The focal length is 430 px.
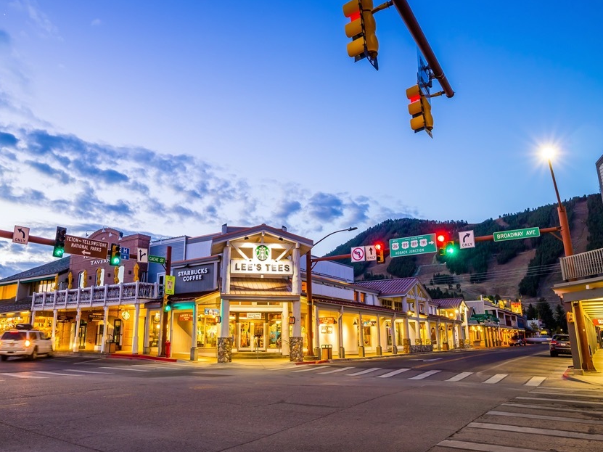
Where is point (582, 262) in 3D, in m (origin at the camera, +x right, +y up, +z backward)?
(13.87, -1.84, -22.52)

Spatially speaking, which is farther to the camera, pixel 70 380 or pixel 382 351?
pixel 382 351

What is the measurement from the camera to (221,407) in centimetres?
1043

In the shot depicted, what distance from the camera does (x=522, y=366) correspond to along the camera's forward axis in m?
26.4

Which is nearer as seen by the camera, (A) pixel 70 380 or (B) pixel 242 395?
(B) pixel 242 395

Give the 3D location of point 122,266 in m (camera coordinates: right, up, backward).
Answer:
(-16.41, -3.77, -38.10)

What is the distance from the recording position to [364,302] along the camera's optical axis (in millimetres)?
50351

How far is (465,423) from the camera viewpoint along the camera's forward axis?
8.98 m

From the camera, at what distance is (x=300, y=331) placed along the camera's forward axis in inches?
1203

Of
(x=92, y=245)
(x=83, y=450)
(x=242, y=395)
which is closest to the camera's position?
(x=83, y=450)

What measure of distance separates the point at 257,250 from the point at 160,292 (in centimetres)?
1051

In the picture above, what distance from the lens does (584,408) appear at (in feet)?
37.0

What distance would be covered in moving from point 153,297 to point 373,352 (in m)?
22.3

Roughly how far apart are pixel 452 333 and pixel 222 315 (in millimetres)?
47788

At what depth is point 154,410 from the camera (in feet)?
32.5

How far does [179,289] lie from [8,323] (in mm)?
26109

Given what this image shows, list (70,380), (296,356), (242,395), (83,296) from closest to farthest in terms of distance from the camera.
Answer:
(242,395) < (70,380) < (296,356) < (83,296)

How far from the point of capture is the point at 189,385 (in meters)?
14.9

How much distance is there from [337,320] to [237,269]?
10.7m

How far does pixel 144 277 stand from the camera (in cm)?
3819

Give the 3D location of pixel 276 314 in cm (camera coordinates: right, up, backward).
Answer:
(-204, -705, -3394)

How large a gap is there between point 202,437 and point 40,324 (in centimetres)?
4648

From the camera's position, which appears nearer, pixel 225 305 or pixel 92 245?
pixel 92 245
